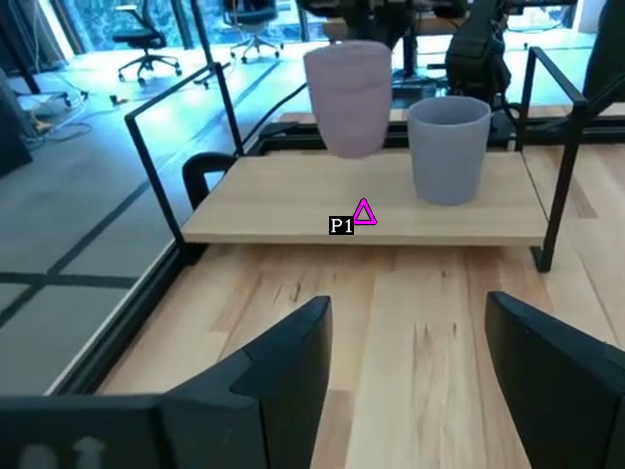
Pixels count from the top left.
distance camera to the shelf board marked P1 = 0.479 meters
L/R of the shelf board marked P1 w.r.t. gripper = left
